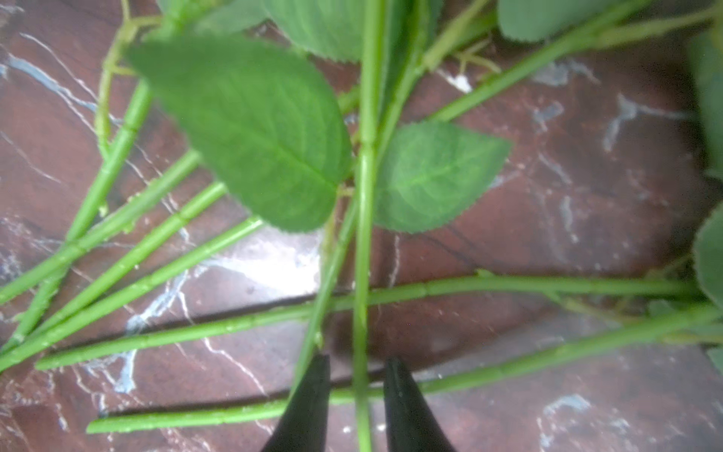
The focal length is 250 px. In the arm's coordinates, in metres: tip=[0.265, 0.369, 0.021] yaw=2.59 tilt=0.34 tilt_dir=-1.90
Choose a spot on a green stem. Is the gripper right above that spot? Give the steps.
Green stem: at (649, 330)
Spot straight below the gripper: (357, 362)
Offset right in the image ≈ 0.093 m
Offset up in the image ≈ 0.020 m
Image right, in the arm's axes = (cos(yaw), sin(yaw)) = (cos(2.59), sin(2.59)) = (-0.852, 0.524)
Image up, in the arm's axes = (-sin(yaw), cos(yaw)) = (-0.524, -0.852)
Move = offset right · image right + offset up · image up = 0.093 · (-0.852, 0.524) + 0.020 · (-0.524, -0.852) = (-0.090, 0.032) m
New position = tip + move = (0.265, 0.369) + (-0.090, 0.032) = (0.175, 0.401) m
Length of the move = √((-0.090)² + 0.032²) = 0.096 m
Lined up (within 0.02 m)? 0.096 ≥ 0.02, so no
